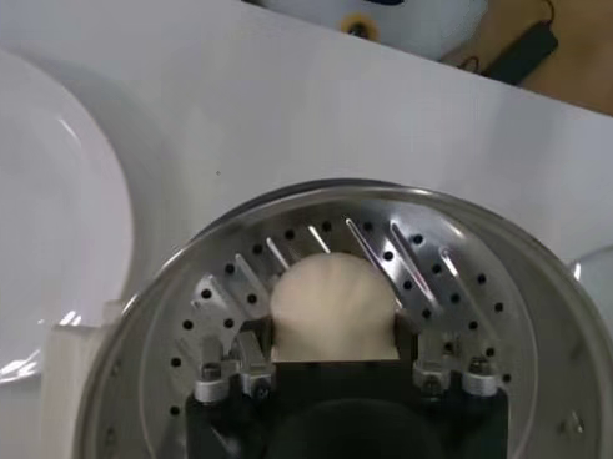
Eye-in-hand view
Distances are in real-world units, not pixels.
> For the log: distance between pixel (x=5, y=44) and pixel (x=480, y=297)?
Estimated: 463 mm.
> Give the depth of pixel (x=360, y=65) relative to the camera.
397 mm, roughly.
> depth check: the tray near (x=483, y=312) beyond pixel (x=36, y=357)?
No.
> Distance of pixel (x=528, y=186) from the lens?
The depth is 418 mm.
